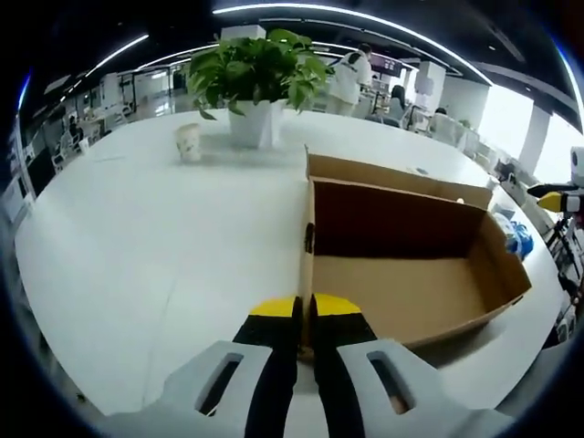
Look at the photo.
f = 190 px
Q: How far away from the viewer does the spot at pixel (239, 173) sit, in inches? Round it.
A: Estimated at 15in.
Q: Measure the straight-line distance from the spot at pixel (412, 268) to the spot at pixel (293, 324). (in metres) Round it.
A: They're about 0.21m apart.
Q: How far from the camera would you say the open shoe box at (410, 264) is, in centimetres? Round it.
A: Depth: 22cm.
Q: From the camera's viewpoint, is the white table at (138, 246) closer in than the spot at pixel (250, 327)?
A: No.
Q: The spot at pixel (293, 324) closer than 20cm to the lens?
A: Yes.
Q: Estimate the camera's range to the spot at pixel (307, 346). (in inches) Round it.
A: Somewhere near 3in.
